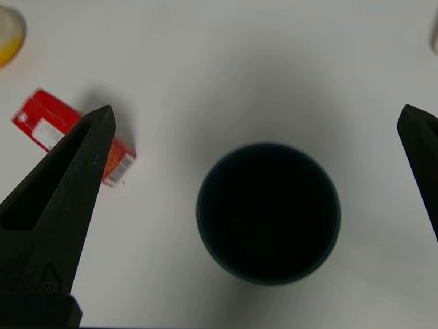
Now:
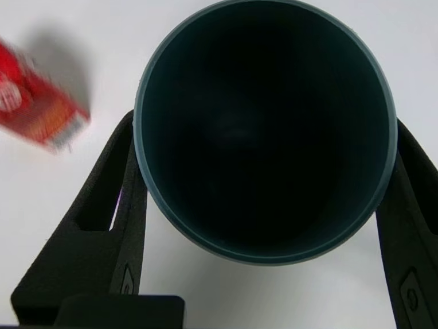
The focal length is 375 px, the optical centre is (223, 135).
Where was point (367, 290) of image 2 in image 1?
[385, 267]
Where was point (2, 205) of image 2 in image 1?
hidden
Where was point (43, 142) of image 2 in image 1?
[104, 180]
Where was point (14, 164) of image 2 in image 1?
hidden
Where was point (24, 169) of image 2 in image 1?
hidden
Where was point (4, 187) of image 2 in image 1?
hidden
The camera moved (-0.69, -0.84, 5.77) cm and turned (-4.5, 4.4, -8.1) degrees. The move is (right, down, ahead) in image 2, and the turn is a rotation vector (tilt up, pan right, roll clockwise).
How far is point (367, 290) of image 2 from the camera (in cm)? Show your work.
Same point in image 1: (385, 267)
Lens distortion: small
With the camera's turn undone = (385, 267) rotated by (4.5, -4.4, 8.1) degrees = (331, 250)
Parallax in y = 250 − 290 = -40 px
Pixels from centre = 250 − 135 = 115 px
Depth = (focal length × move down − pixels from centre × move ahead) / parallax = (375 × (-0.84) − 115 × 5.77) / (-40) = (-315 − 663.55) / (-40) = -978.55 / (-40) = 24.5 cm
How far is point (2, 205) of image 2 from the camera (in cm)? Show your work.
Same point in image 1: hidden, so can't triangulate
Depth ≈ 25.4 cm
